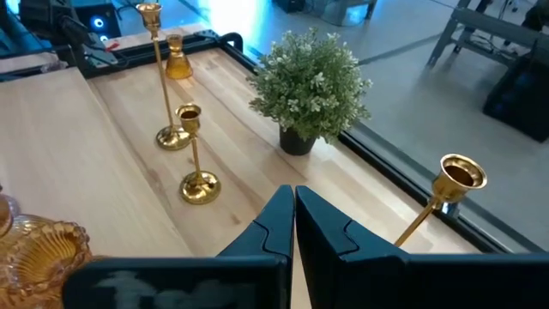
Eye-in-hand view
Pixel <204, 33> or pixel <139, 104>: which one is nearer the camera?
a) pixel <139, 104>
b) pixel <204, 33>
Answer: a)
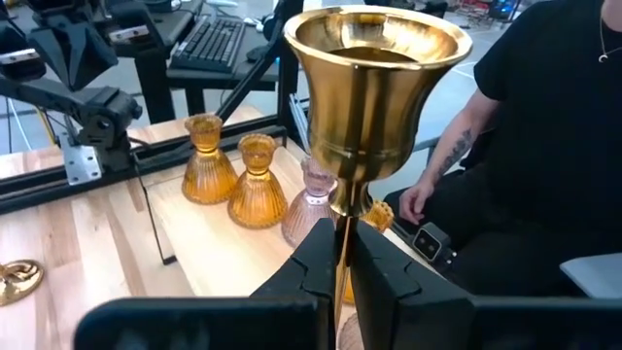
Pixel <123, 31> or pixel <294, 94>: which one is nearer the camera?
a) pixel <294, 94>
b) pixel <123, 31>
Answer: b)
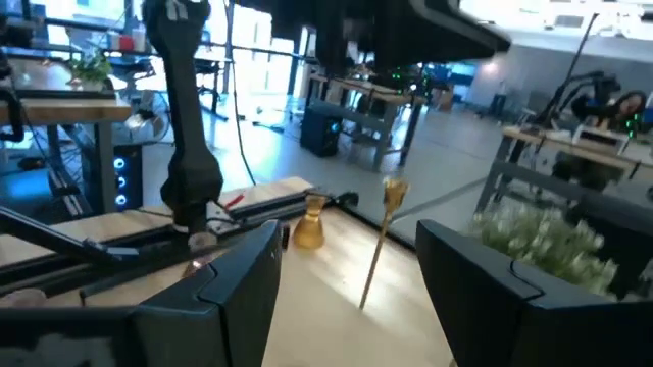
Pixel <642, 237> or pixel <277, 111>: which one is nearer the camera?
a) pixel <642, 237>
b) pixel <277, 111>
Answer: a)
